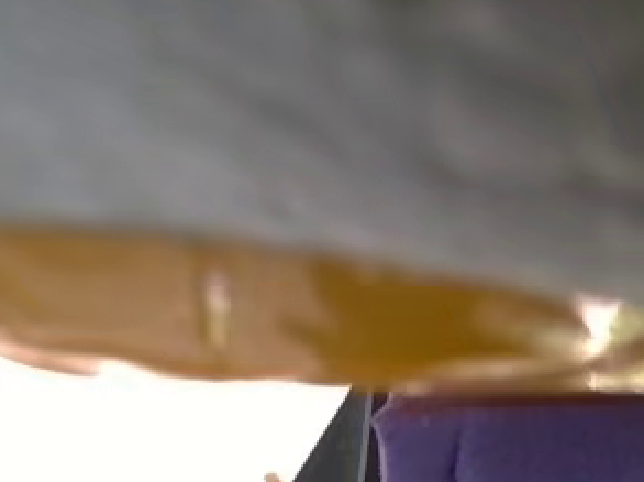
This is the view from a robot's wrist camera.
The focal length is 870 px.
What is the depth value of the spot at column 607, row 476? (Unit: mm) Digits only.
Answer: 52
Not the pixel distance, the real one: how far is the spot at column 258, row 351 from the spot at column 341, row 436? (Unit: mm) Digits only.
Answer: 17
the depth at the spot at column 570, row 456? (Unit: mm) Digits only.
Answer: 52
